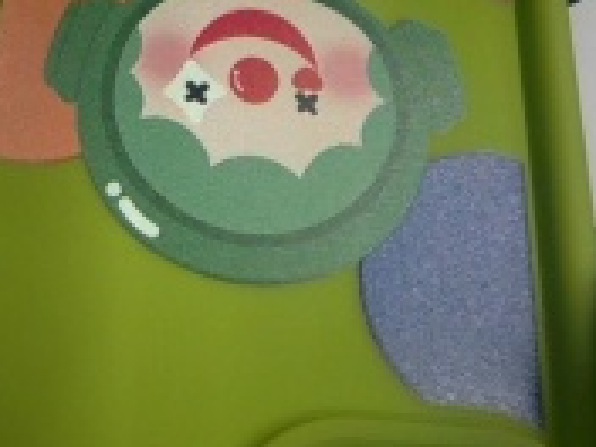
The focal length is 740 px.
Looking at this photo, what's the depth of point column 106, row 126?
73 millimeters.

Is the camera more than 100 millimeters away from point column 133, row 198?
Nope.

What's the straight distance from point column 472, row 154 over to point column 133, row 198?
36 millimeters.

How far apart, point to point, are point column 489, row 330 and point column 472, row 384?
6 millimeters.

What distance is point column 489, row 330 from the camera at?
75 millimeters.

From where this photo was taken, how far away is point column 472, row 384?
73 millimeters.

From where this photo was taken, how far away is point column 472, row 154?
81 millimeters.

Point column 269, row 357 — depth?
70 millimeters.

